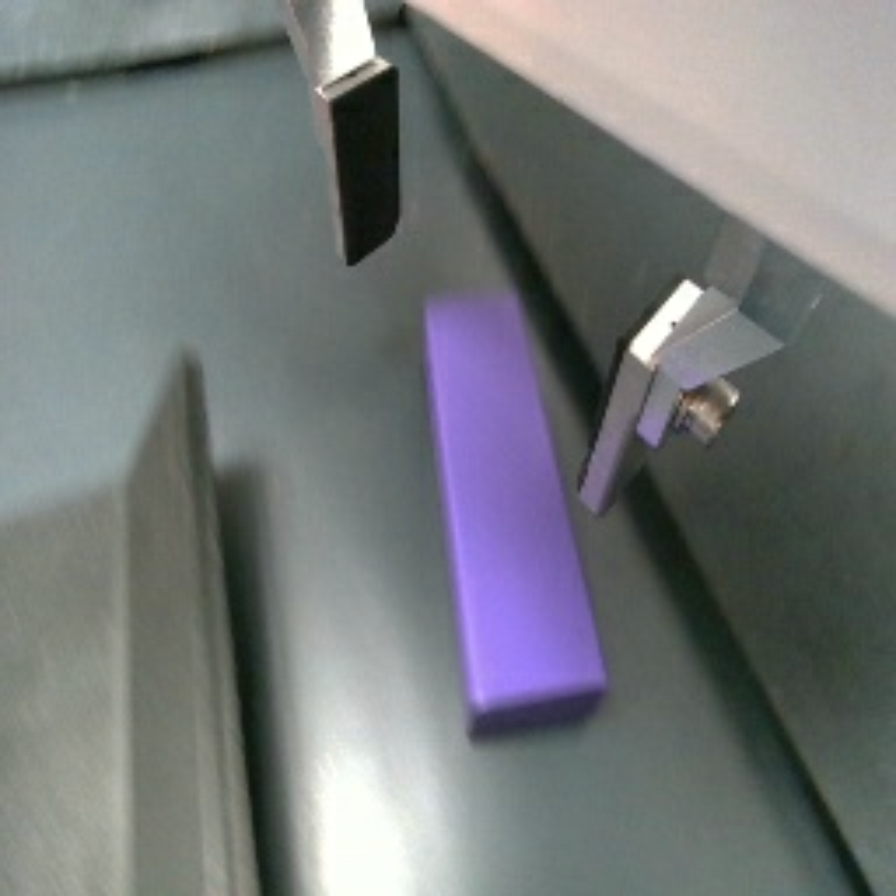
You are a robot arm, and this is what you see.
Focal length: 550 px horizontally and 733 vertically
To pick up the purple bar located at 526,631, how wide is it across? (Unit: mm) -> From the image, the width of the purple bar located at 526,631 is estimated at 33 mm.
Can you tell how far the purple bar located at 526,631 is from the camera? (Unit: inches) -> The camera is separated from the purple bar located at 526,631 by 5.1 in.
